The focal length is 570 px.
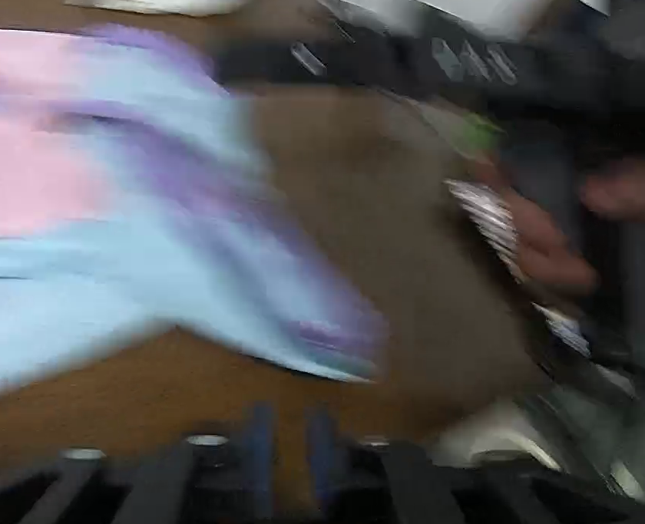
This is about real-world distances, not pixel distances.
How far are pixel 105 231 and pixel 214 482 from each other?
0.17 metres

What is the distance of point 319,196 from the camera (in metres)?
0.34

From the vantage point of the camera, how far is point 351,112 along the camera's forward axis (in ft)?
1.51

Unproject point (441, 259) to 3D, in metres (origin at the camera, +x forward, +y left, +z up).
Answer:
(0.353, -0.073, 0.002)

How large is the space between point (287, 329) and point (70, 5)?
341 millimetres

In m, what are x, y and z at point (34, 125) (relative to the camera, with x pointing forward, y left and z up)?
(0.268, 0.149, 0.072)

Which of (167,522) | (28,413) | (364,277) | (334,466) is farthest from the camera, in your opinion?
(364,277)

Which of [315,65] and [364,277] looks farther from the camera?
[364,277]

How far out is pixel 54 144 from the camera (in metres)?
0.26

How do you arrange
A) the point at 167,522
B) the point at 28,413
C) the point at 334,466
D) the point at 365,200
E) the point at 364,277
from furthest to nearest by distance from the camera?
the point at 365,200 → the point at 364,277 → the point at 28,413 → the point at 334,466 → the point at 167,522

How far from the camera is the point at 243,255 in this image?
10.59 inches

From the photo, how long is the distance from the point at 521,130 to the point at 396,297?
0.14m

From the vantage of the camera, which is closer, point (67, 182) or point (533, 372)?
point (67, 182)

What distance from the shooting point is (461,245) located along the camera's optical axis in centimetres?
37.7

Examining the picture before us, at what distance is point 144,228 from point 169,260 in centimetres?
2.1

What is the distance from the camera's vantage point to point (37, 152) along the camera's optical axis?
0.833 ft

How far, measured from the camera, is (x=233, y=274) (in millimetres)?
257

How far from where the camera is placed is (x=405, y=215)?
372mm

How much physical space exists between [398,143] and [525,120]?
0.28 m

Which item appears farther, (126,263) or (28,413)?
(126,263)

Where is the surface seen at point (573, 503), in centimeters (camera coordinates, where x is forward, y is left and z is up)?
(7.6, -3.9, -3.6)

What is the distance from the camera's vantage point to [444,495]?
0.08m

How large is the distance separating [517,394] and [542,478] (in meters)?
0.22
